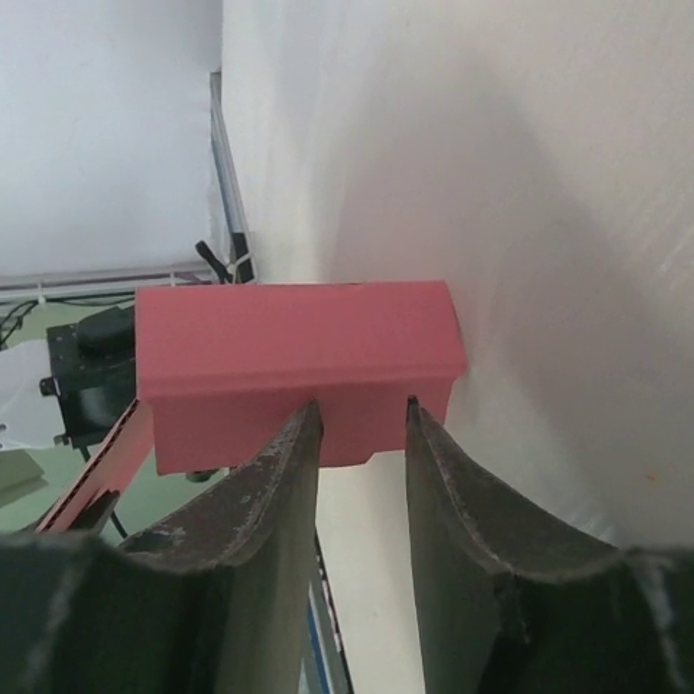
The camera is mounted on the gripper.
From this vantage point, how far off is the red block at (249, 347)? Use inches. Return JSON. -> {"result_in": 5.8}
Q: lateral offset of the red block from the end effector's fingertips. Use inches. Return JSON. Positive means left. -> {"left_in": 1.0}
